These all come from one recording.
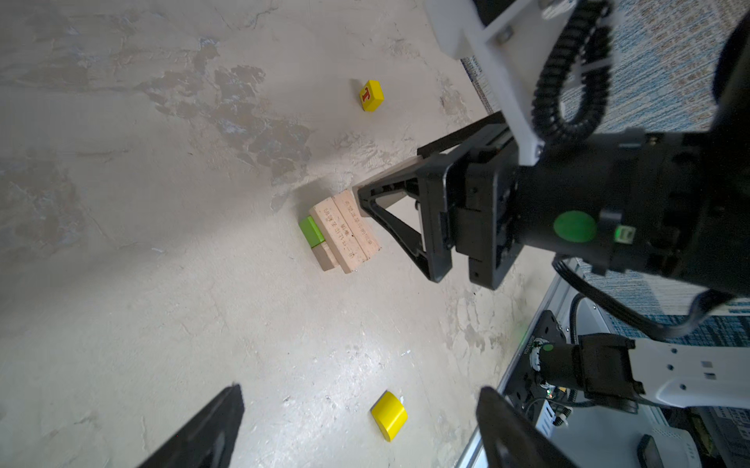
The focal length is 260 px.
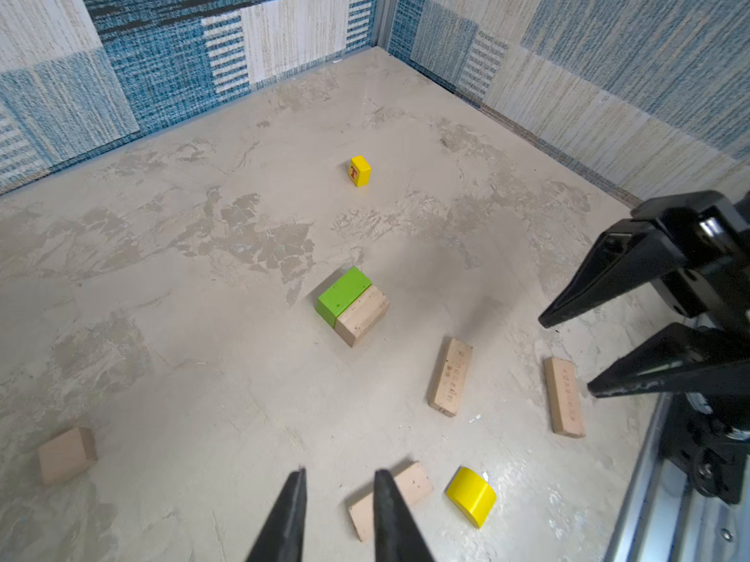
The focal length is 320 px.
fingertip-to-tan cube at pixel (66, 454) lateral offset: 8.7 inches to the left
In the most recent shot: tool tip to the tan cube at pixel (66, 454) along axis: 4.4 inches
